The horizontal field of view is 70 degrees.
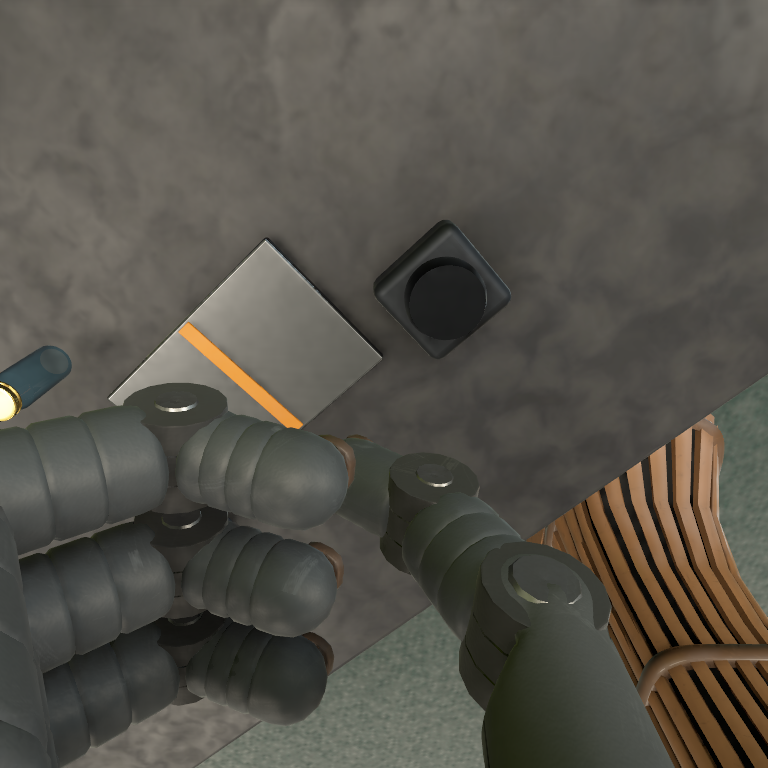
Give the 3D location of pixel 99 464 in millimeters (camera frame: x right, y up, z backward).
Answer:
(-40, -11, -76)

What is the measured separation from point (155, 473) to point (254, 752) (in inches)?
88.18

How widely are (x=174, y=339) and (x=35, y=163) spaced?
0.174 metres

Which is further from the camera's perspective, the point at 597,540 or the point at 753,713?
the point at 597,540

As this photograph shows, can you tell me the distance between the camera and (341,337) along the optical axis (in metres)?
0.495

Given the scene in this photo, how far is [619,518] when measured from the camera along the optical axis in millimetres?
1044

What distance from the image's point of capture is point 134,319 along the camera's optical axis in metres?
0.494

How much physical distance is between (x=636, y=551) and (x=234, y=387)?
837 mm

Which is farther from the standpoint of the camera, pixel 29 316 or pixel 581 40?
pixel 29 316

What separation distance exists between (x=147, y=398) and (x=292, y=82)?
41.0 cm

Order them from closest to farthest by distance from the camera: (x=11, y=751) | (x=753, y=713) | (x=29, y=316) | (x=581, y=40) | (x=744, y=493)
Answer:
(x=11, y=751) → (x=581, y=40) → (x=29, y=316) → (x=753, y=713) → (x=744, y=493)

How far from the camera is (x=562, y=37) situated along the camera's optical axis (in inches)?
16.37

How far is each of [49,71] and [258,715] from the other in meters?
0.491

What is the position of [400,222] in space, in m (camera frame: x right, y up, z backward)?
(0.014, 0.139, -0.467)

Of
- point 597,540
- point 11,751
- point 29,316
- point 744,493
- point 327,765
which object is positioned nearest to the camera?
point 11,751

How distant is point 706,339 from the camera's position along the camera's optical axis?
0.521 metres

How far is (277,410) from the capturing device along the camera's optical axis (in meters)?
0.519

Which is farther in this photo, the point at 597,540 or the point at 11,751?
the point at 597,540

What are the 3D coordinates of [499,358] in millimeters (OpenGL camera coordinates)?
(111, 24, -522)

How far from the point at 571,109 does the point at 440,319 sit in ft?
0.647

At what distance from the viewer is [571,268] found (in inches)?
19.23

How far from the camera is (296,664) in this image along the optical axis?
0.328ft

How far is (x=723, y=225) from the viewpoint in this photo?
1.567 ft
